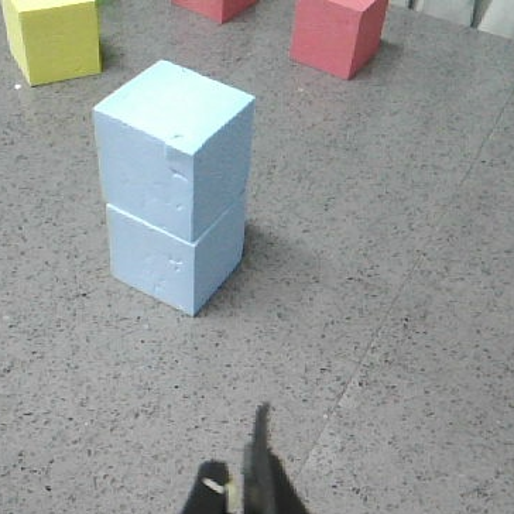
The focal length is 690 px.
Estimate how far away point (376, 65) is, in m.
0.62
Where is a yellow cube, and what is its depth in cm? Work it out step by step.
Location: (52, 34)
Endpoints: (8, 43), (97, 37)
Apparent size = sqrt((97 - 8)^2 + (43 - 37)^2) = 89 px
Actual size: about 7.4 cm
Distance from the camera = focal length * actual size / apparent size = 690 * 7.4 / 89 = 57.4 cm
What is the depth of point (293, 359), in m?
0.40
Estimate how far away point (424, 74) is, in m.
0.62
